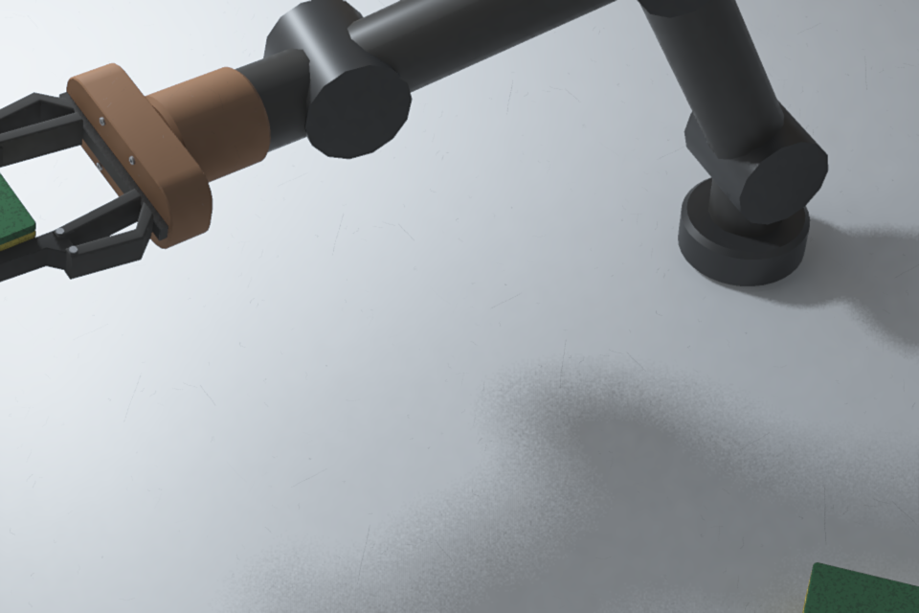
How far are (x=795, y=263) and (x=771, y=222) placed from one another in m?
0.055

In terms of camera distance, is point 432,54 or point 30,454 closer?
point 432,54

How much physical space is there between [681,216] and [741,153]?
10.0 cm

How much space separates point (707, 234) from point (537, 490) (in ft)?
0.813

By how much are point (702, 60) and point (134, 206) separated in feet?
1.227

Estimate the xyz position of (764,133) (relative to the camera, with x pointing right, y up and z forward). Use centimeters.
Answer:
(20.8, 11.8, 118.2)

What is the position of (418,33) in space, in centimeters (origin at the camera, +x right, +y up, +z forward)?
(-2.5, 16.9, 106.9)

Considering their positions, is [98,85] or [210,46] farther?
[210,46]

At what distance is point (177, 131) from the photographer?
3.352 feet

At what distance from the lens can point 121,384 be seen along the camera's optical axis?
1.202 metres

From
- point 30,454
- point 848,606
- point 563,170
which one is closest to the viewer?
point 848,606

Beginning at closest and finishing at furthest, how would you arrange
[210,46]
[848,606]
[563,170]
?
[848,606] → [563,170] → [210,46]

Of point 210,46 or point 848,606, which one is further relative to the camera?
point 210,46

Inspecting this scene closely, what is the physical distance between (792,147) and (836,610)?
1.080ft

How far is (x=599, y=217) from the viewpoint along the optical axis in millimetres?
1321

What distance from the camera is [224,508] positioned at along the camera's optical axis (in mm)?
1126

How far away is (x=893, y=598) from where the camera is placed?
1033mm

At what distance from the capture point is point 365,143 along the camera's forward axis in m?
1.107

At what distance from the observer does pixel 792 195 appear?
1220 millimetres

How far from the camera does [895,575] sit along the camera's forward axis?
108.8 centimetres

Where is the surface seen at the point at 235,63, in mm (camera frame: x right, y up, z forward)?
(-188, 204, 1456)

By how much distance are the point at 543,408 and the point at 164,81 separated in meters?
0.471

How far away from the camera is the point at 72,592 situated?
1080 millimetres
